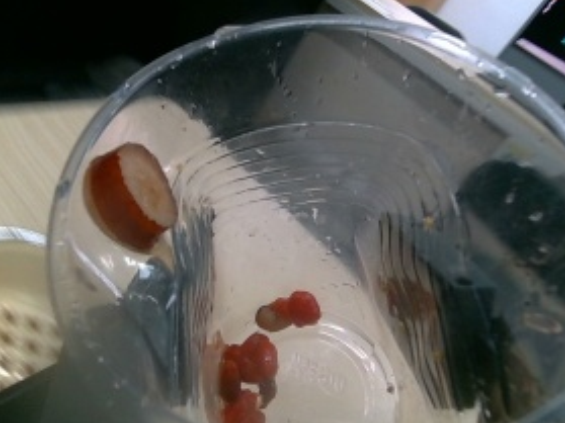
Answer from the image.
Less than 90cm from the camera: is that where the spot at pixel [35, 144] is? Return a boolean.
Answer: true
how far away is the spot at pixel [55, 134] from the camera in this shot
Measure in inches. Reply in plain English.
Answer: The spot at pixel [55, 134] is at a depth of 18.1in.
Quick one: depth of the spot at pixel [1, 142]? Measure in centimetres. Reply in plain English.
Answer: From where the picture was taken, the spot at pixel [1, 142] is about 41.6cm away.
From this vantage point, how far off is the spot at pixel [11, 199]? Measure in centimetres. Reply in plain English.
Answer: The depth of the spot at pixel [11, 199] is 37.5cm.
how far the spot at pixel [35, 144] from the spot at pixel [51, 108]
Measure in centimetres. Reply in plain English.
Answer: In the real scene, the spot at pixel [35, 144] and the spot at pixel [51, 108] are separated by 7.2cm, point to point.
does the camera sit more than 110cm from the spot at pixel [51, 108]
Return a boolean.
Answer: false
